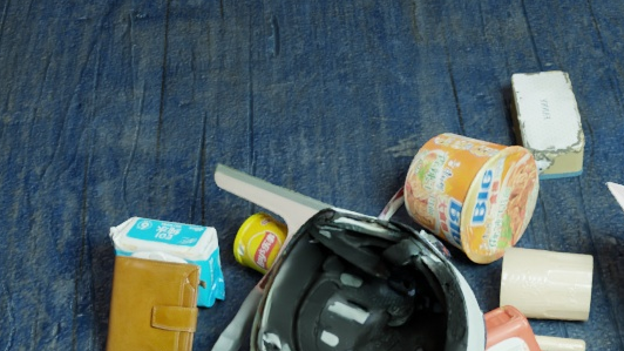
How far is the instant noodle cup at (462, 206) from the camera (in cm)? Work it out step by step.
Edges: (403, 196), (538, 196)
Physical size ≈ 16.8 cm
Apparent size = 538 − 403 = 135 px
Focal length ≈ 1080 px
Distance from the camera = focal length × physical size ÷ apparent size = 1080 × 16.8 ÷ 135 = 134.4 cm
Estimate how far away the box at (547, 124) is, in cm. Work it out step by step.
Edges: (540, 72), (557, 178)
Physical size ≈ 14.7 cm
Apparent size = √((557 − 540)² + (178 − 72)²) = 107 px
Distance from the camera = focal length × physical size ÷ apparent size = 1080 × 14.7 ÷ 107 = 148.4 cm
